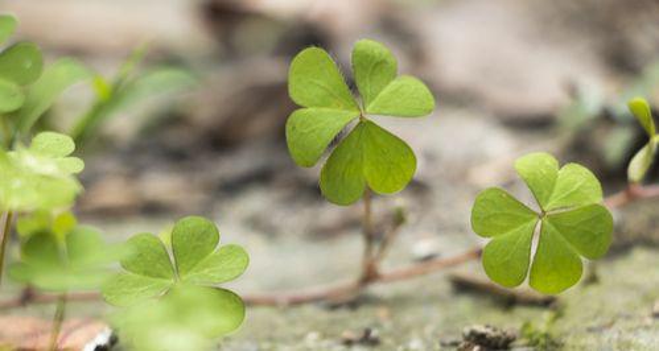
What is the true 3D distance from the clover stem at (x=367, y=239) to the out-of-focus leaf at (x=181, y=269)?

Around 3.8 centimetres, point to point.

I need the length of the out-of-focus leaf at (x=181, y=269).

Roughly 1.5 centimetres.

What's the z-distance of the out-of-focus leaf at (x=181, y=269) from the camera?

I'd estimate 12.8 centimetres.

